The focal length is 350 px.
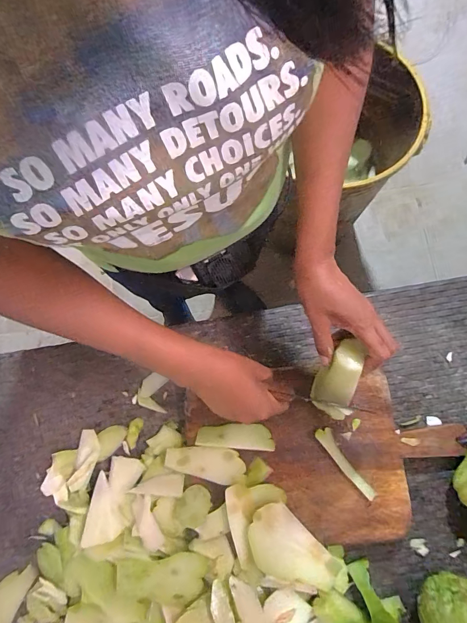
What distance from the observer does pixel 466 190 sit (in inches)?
53.46

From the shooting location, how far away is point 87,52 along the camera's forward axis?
14.8 centimetres

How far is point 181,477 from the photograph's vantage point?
18.96 inches

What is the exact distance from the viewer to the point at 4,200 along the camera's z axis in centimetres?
17.1

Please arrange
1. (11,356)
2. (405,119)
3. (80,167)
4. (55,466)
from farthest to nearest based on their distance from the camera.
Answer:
1. (405,119)
2. (11,356)
3. (55,466)
4. (80,167)

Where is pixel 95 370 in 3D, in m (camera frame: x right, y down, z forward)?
(-0.212, 0.092, 0.544)

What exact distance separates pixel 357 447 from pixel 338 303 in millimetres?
234

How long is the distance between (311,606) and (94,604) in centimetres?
27.0

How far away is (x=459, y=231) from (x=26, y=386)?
145.2 cm

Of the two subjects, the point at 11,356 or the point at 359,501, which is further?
the point at 11,356

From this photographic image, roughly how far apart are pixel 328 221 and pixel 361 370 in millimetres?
169

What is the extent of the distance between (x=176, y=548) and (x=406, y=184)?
1416 mm

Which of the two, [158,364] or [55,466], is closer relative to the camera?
[158,364]

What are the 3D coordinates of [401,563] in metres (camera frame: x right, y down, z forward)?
(0.231, 0.346, 0.485)

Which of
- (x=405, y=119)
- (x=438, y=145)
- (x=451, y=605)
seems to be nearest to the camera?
(x=451, y=605)

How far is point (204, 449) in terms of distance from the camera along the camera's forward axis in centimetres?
48.5

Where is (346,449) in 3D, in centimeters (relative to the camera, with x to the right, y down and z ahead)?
(15.7, 19.2, 49.1)

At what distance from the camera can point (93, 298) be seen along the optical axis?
0.319 m

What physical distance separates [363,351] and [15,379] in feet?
1.659

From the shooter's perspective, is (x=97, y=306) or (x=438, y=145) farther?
(x=438, y=145)

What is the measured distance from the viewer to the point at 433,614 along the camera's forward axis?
1.378ft

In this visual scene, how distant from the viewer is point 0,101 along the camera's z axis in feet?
0.490

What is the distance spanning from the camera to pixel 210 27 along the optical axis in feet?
0.526
